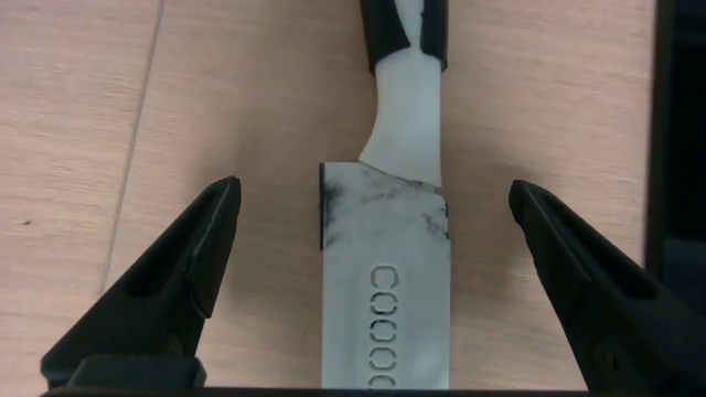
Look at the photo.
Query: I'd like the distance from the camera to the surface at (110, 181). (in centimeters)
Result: 15.7cm
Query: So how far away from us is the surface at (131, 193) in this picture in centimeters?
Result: 15.9cm
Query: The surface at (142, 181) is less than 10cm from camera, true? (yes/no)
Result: No
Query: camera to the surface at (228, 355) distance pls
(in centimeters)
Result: 15.6cm
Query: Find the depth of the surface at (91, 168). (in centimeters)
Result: 15.5cm
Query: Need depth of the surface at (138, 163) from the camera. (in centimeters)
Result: 15.7cm
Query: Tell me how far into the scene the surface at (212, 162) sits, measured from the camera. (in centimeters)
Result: 15.6cm
